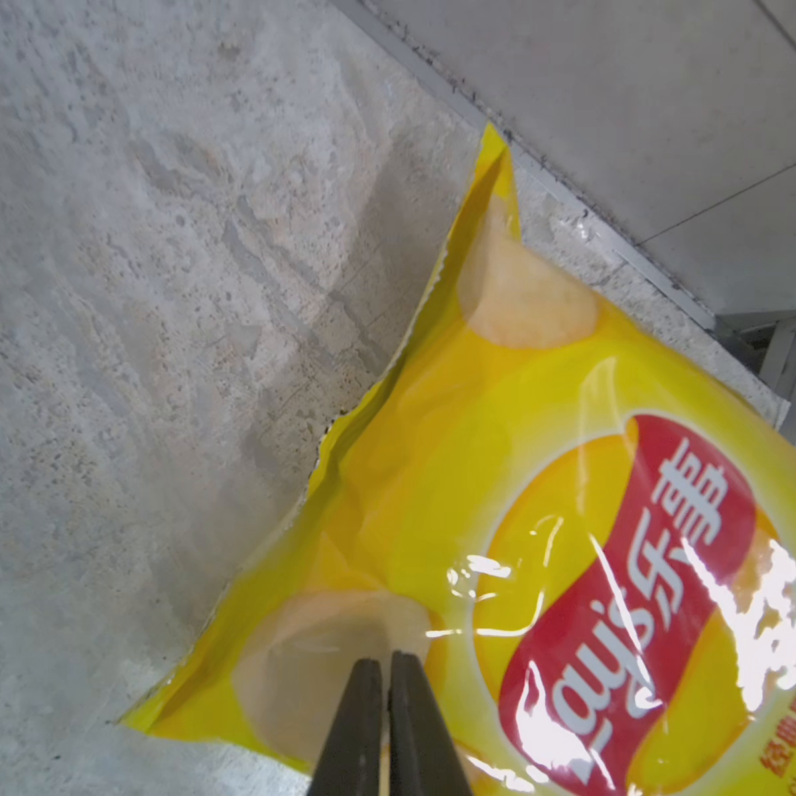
Is the robot's tool lined up with the yellow foil chip bag at [659, 501], allowing 3 cm of error?
Options: Yes | No
-> No
how far is the yellow foil chip bag at [659, 501] in front of gripper along the direction its pointing
Options: 1.5 cm | 2.8 cm
-> 1.5 cm
